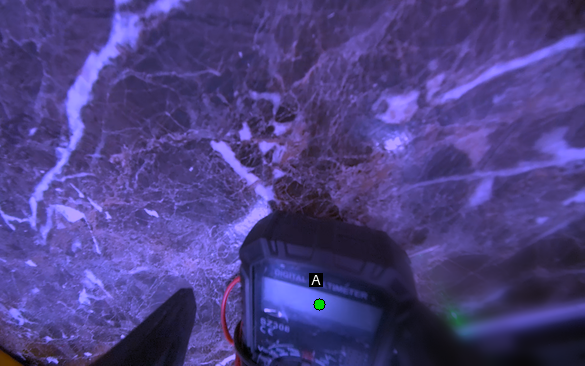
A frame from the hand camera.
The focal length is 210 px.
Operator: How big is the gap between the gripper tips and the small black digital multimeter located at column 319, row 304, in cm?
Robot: 2.1 centimeters
